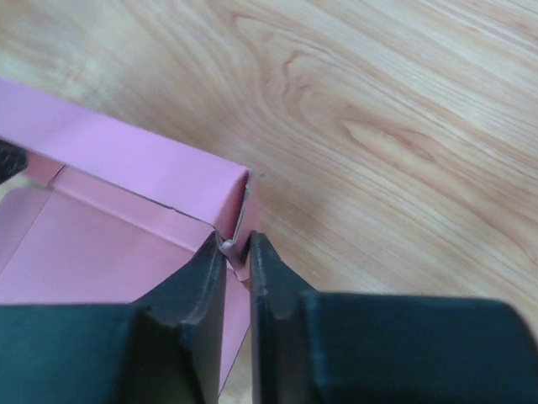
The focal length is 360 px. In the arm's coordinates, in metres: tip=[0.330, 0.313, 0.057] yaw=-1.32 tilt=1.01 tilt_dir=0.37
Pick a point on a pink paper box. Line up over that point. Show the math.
Pink paper box: at (82, 241)
Where the gripper would land: (240, 243)
Error right in the picture ≈ -0.084 m
Error up in the picture ≈ 0.001 m
Picture right, in the arm's axes = (cos(yaw), sin(yaw)) = (cos(-1.32), sin(-1.32)) = (0.248, -0.969)
Picture up, in the arm's axes = (-sin(yaw), cos(yaw)) = (0.969, 0.248)
Move = error right × picture right + error up × picture up = -0.084 × (0.248, -0.969) + 0.001 × (0.969, 0.248) = (-0.020, 0.082) m
Goal = tip + move = (0.330, 0.313) + (-0.020, 0.082) = (0.310, 0.395) m
Distance to move = √((-0.020)² + 0.082²) = 0.084 m
Lined up before moving (within 0.02 m)? 0.084 ≥ 0.02, so no
